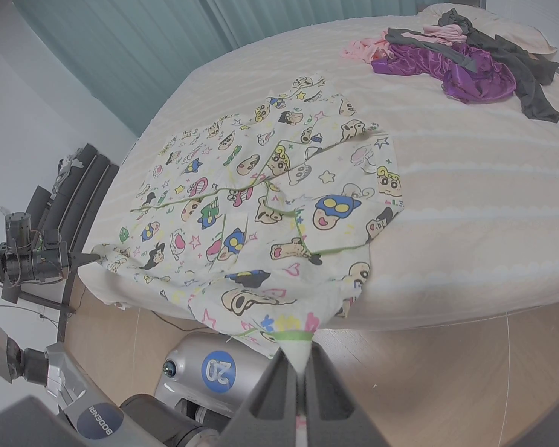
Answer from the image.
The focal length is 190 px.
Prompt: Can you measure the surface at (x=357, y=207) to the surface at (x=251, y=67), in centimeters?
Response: 78.1 centimeters

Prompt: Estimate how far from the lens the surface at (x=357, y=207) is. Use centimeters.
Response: 21.1 centimeters

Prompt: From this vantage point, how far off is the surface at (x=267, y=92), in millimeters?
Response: 486 millimeters

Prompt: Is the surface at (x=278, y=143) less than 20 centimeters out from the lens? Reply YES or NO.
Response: NO

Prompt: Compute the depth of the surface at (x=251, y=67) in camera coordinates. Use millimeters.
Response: 666 millimeters

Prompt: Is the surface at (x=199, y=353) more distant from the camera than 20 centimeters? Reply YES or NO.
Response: YES

